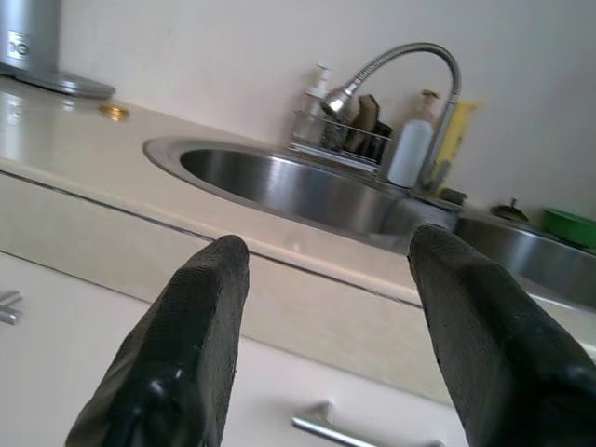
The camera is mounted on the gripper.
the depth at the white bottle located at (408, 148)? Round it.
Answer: Roughly 74 centimeters
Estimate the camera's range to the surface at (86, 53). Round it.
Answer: Roughly 86 centimeters
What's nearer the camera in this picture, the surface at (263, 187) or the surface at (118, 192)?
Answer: The surface at (118, 192)
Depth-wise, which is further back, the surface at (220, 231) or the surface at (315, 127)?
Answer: The surface at (315, 127)
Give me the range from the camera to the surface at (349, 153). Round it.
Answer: Roughly 76 centimeters
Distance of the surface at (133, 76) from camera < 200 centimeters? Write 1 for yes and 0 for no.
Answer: 1
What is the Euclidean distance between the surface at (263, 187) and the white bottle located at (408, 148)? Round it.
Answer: Roughly 29 centimeters
